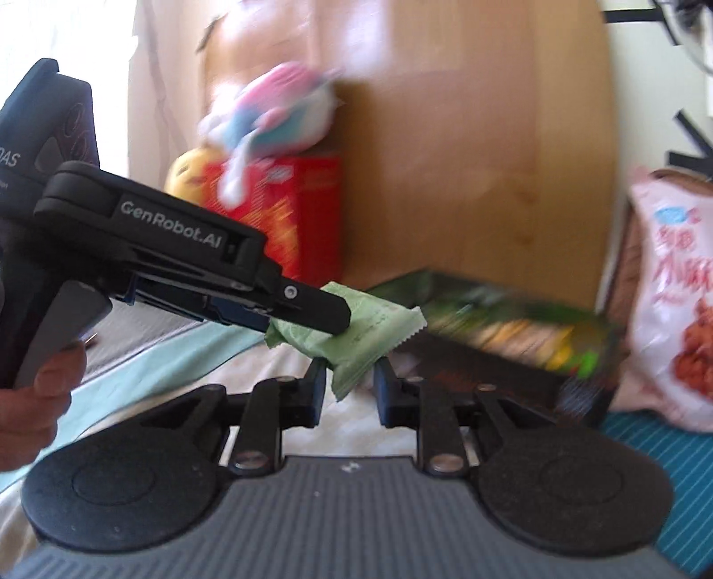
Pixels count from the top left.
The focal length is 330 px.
If I drew a straight line from the soft toy seen at x=276, y=116 to the dark green box seen at x=503, y=329, how long would it be? No need to be exact.
Around 32 centimeters, point to point.
what depth is the soft toy seen at x=276, y=116 at
No need to be exact.
Close to 34 centimeters.
What is the distance between the camera and the dark green box seen at x=503, y=329? No need to be exact.
Close to 21 centimeters.
is the red box seen at x=285, y=209 closer than 20 centimeters to the camera
Reply YES or NO.
NO.
Of the two, the surface at x=391, y=540 and the surface at x=404, y=172, which one is farther back?
Probably the surface at x=404, y=172.
What's the distance from my viewpoint to the surface at x=365, y=176? No need to be exact.
44 centimeters.
What's the range from the camera to the surface at x=292, y=307? No need to be exact.
Estimated at 13 centimeters.
what's the real distance the surface at x=365, y=176 to the red box seen at x=285, y=209
No need to be exact.
Just about 12 centimeters.
